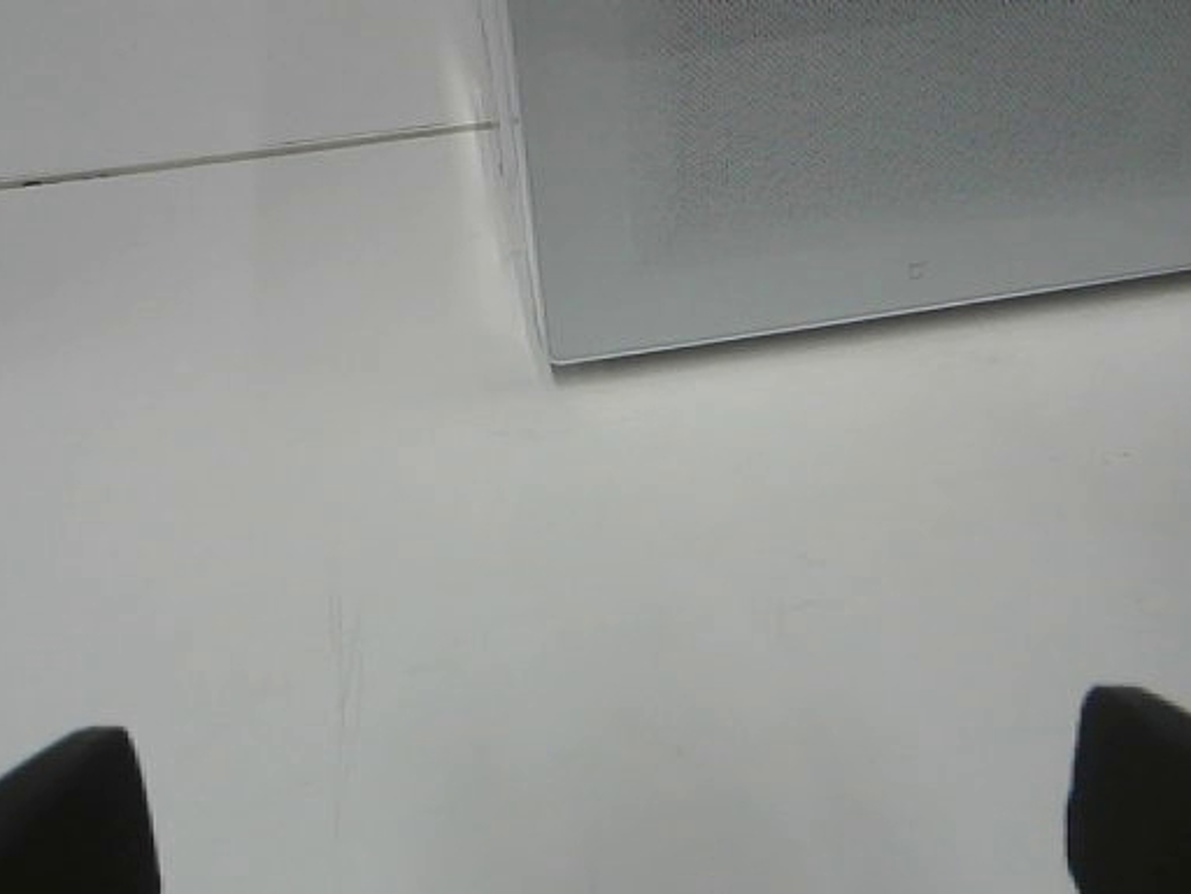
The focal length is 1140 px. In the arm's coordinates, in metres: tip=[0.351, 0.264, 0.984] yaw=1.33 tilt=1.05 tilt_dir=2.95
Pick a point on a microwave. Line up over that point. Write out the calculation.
Microwave: pixel (924, 164)
Going straight down, the gripper lands: below the picture
Error right in the picture: about 0.118 m
Error up in the picture: about 0.364 m
Picture right, in the arm's axes = (cos(yaw), sin(yaw)) = (cos(1.33), sin(1.33)) = (0.238, 0.971)
Picture up, in the arm's axes = (-sin(yaw), cos(yaw)) = (-0.971, 0.238)
Move = error right * picture right + error up * picture up = 0.118 * (0.238, 0.971) + 0.364 * (-0.971, 0.238) = (-0.325, 0.201) m
Target = tip + move = (0.351, 0.264) + (-0.325, 0.201) = (0.026, 0.465) m
Length of the move = sqrt((-0.325)^2 + 0.201^2) = 0.382 m
Already lined up (within 0.02 m)? 0.382 >= 0.02, so no
